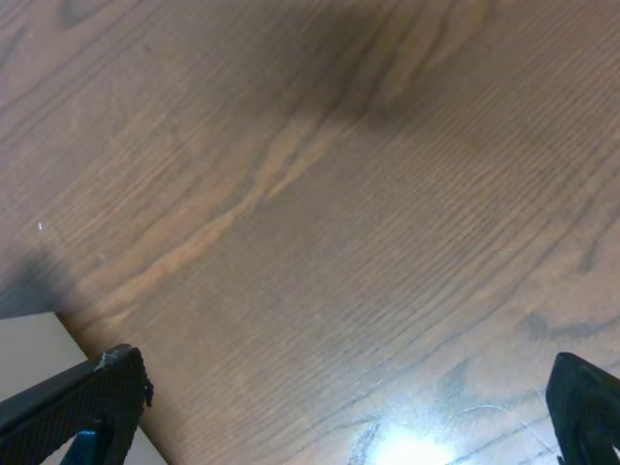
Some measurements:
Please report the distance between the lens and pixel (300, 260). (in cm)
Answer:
32.1cm
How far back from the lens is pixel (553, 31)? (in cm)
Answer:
27.9cm
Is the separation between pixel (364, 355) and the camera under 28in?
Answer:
yes
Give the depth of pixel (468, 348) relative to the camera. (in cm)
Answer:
28.3cm
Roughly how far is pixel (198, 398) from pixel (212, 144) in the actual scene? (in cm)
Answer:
20.3cm
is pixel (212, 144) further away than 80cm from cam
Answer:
no
